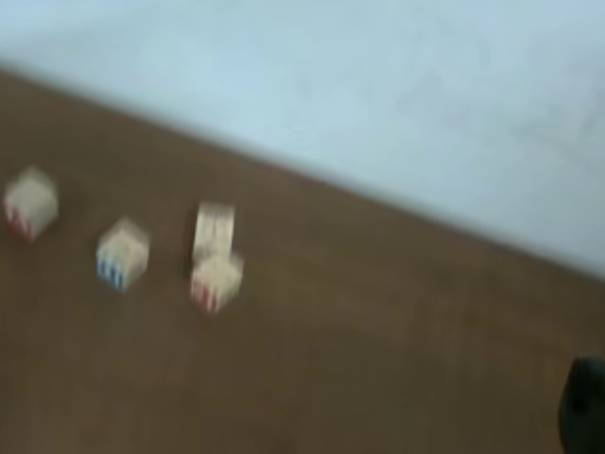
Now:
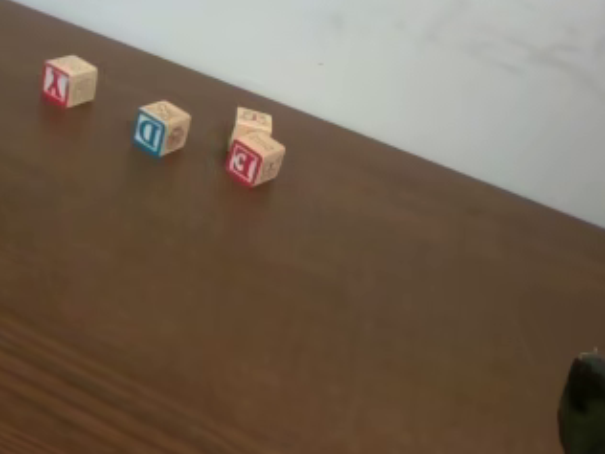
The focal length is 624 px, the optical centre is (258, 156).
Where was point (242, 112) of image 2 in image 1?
[201, 222]
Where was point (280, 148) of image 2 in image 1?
[237, 276]
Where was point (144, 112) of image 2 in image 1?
[101, 255]
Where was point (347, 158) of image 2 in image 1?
[318, 232]
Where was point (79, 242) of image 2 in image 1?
[45, 438]
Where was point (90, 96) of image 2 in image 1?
[53, 216]
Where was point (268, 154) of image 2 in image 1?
[225, 286]
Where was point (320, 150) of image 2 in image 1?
[291, 228]
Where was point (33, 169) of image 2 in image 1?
[1, 342]
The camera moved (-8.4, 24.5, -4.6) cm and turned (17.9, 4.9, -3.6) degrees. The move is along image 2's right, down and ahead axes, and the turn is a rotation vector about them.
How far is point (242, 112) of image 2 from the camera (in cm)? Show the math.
Match in image 1: (201, 222)
Lens distortion: small
Without the rotation = (201, 222) rotated by (-17.9, -4.9, 3.6) degrees = (128, 429)
Parallax in y = 429 - 112 = 317 px
Pixels from centre = 429 - 156 = 273 px
Depth = (focal length · move down - pixels from centre · move ahead) / parallax = (624 · 24.5 - 273 · (-4.6)) / 317 = (15288 - (-1255.8)) / 317 = 16543.8 / 317 = 52.2 cm
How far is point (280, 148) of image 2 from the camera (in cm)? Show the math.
Match in image 1: (237, 276)
Lens distortion: small
Without the rotation = (237, 276) rotated by (-17.9, -4.9, 3.6) degrees = (162, 497)
Parallax in y = 497 - 148 = 349 px
Pixels from centre = 497 - 156 = 341 px
Depth = (focal length · move down - pixels from centre · move ahead) / parallax = (624 · 24.5 - 341 · (-4.6)) / 349 = (15288 - (-1568.6)) / 349 = 16856.6 / 349 = 48.3 cm
